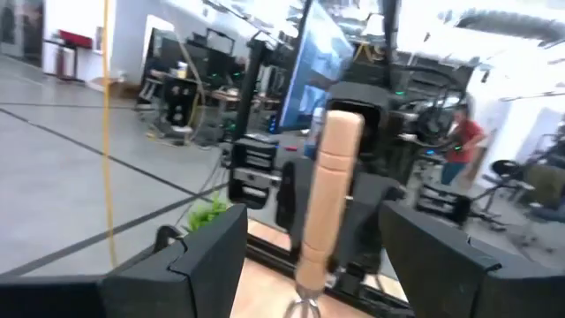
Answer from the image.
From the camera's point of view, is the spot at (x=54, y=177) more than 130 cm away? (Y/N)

Y

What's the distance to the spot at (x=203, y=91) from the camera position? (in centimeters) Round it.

It's 453 cm away.

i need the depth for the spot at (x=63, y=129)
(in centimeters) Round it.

Maybe 359 cm.

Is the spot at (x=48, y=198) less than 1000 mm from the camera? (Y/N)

N

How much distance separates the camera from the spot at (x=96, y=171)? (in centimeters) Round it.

280 cm or so.

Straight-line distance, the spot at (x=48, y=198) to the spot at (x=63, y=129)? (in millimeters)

About 1871 mm apart.

